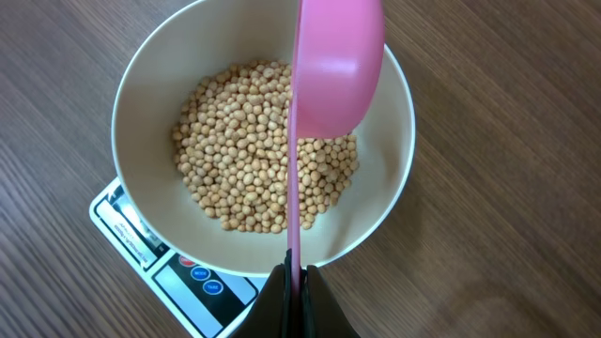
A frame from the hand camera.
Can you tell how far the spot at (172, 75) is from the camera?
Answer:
0.197 metres
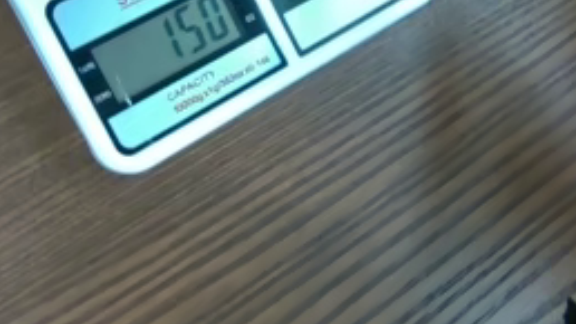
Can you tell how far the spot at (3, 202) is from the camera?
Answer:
0.231 metres
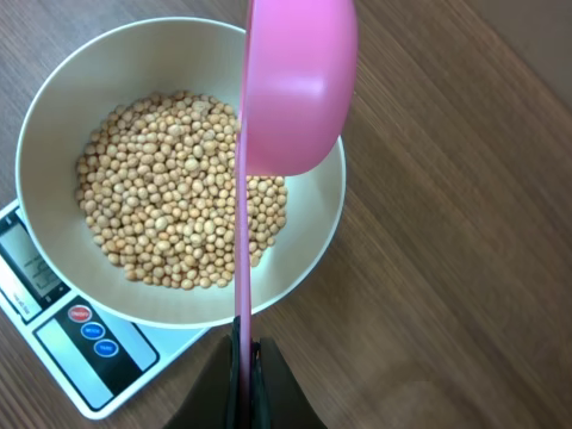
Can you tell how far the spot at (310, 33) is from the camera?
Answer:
0.101 metres
